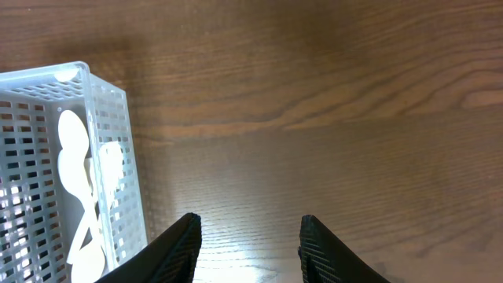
Next target the white basket located at 42,90: what gripper-frame move gets the fingertips there (mm)? Format: JSON Count right and up and forward as positive. Answer: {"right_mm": -232, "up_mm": 5, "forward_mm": 206}
